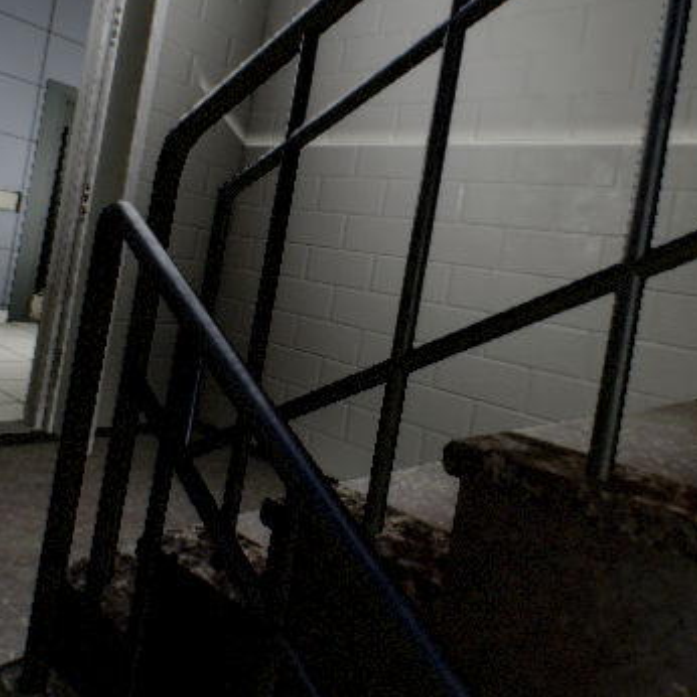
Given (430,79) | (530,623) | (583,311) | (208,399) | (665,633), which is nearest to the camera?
(665,633)

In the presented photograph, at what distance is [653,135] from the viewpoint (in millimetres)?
696

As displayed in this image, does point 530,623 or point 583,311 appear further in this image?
point 583,311

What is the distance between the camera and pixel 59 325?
114 inches

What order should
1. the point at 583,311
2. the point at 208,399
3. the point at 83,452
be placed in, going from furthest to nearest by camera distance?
the point at 208,399, the point at 583,311, the point at 83,452

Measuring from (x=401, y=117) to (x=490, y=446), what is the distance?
7.29ft

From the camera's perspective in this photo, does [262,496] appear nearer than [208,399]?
Yes

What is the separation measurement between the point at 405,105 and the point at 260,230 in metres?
1.01

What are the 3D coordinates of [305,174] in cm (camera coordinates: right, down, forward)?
(-21, -87, 309)

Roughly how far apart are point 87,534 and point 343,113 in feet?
5.12

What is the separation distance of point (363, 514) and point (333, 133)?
235 centimetres

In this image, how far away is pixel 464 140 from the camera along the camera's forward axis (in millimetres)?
2520

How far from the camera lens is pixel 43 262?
29.3 ft

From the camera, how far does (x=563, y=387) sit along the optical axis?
7.40 feet

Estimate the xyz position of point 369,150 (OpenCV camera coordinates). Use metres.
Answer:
(0.10, -0.91, 2.84)

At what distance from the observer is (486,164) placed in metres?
2.46

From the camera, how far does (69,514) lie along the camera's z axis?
129cm

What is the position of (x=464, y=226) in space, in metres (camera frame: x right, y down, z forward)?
(0.47, -0.50, 2.52)

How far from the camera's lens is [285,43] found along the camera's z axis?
1082 mm

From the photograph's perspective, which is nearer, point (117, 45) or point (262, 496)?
point (262, 496)

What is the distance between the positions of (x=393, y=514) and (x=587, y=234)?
5.04 ft

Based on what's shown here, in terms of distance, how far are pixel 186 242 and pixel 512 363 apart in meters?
1.77

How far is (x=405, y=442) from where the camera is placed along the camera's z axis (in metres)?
2.68
